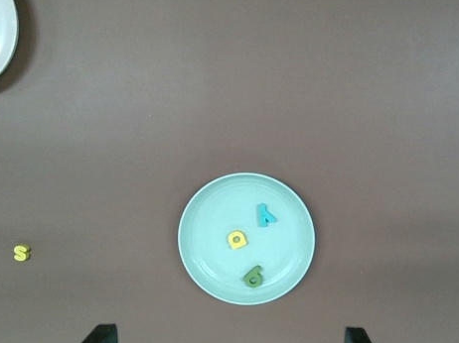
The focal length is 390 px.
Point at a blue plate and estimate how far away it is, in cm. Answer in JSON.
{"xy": [253, 204], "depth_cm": 56.7}
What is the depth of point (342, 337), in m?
0.602
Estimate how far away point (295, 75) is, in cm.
54.3
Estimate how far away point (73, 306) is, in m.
0.611
